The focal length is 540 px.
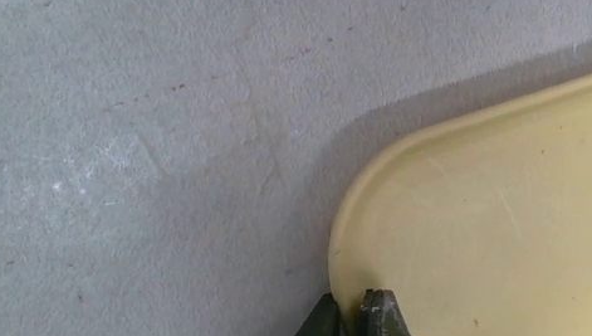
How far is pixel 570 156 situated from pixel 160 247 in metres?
0.116

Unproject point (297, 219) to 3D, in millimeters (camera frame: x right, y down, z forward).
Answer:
(1, 14, 145)

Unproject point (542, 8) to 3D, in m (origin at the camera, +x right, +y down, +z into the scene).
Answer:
(0.068, -0.044, 0.143)

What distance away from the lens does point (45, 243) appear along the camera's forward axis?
0.140 meters

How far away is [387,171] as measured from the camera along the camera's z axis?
14.4 cm

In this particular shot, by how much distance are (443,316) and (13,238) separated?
11.2 cm

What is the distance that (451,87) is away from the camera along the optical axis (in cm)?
14.4

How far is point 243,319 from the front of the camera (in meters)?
0.147

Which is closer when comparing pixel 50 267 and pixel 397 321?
pixel 397 321

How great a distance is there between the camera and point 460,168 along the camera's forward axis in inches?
5.71

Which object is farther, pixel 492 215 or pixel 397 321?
pixel 492 215

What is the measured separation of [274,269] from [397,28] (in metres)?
0.071

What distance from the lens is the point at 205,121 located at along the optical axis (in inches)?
5.50

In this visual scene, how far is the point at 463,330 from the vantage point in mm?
151

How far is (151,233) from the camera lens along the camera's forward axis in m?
0.142

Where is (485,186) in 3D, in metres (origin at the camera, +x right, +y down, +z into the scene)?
(0.053, 0.005, 0.146)

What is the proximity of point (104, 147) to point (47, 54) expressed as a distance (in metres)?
0.023

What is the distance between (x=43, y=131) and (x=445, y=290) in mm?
110

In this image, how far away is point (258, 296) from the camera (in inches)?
5.77

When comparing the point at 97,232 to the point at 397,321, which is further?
the point at 97,232

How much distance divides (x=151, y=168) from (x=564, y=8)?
0.119 meters
